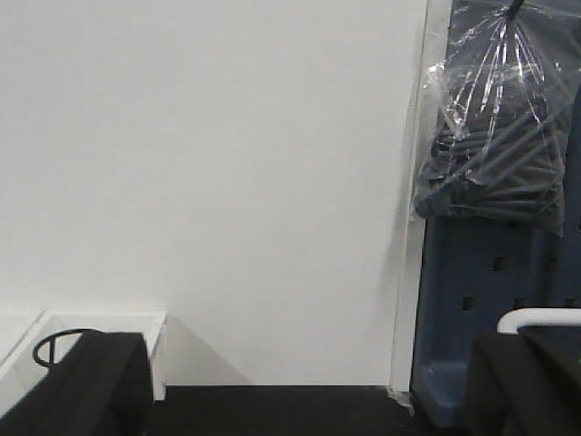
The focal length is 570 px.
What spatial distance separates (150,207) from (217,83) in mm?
181

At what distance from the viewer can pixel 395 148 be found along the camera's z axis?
736 millimetres

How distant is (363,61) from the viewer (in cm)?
70.4

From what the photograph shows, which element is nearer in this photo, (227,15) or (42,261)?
(227,15)

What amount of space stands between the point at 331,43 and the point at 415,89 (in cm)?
12.0

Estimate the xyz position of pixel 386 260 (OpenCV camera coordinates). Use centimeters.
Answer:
(13.2, 5.8, 77.9)

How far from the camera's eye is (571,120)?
0.658 meters

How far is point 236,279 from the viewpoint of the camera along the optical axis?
2.560ft

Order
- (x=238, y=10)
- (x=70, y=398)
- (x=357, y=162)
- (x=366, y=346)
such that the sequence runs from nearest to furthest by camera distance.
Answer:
(x=70, y=398) < (x=238, y=10) < (x=357, y=162) < (x=366, y=346)

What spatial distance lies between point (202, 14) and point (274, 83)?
4.54 inches

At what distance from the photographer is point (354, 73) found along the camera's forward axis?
70.8cm

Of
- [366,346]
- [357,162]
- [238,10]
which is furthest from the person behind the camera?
[366,346]

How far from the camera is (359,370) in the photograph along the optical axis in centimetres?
82.6

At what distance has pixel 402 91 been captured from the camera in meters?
0.716

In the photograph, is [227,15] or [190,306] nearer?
[227,15]

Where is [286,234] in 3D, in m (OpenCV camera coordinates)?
(-0.005, 0.023, 0.764)

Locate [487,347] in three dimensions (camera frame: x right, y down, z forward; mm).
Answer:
(37, 25, 107)

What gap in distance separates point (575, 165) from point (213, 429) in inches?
22.21

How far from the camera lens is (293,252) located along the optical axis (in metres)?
0.771

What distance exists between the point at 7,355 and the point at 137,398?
25.42 inches

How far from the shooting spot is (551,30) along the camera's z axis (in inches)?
25.69

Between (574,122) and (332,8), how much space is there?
327 millimetres

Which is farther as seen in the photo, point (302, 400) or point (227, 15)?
point (302, 400)
